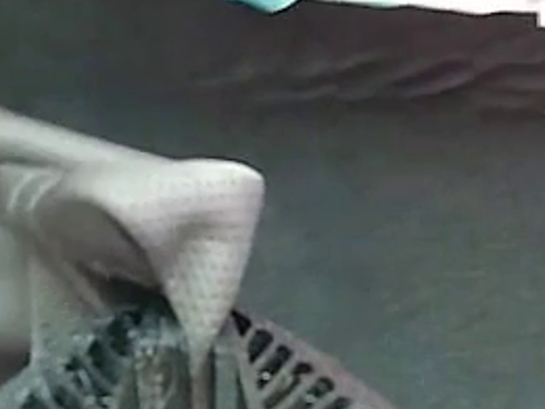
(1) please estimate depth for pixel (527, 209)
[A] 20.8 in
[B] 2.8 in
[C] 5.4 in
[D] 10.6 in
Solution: [D] 10.6 in
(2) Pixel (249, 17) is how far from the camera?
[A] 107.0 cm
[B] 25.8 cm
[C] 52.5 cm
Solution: [B] 25.8 cm
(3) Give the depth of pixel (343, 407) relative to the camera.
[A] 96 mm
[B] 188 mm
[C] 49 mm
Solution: [A] 96 mm
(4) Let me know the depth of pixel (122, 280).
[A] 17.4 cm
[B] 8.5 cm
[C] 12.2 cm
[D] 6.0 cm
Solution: [C] 12.2 cm
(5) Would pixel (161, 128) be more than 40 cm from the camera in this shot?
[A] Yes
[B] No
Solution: [B] No
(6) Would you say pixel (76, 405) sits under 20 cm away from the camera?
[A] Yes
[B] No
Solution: [A] Yes
